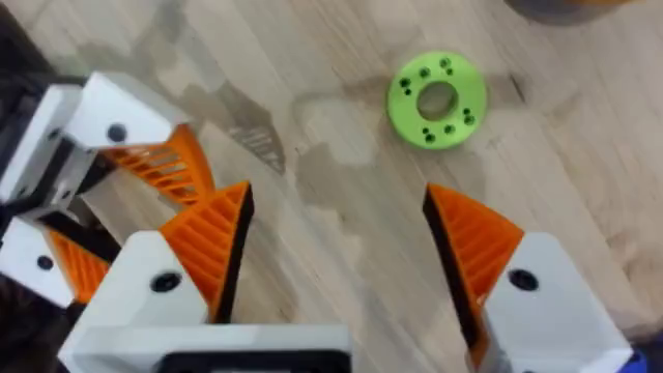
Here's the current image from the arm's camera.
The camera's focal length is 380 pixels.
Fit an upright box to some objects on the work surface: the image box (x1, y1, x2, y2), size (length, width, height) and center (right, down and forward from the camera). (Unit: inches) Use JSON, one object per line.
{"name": "green plastic ring", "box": [387, 52, 487, 149], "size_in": [3.5, 3.4, 0.9], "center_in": [3.9, -3.2, 14.2]}

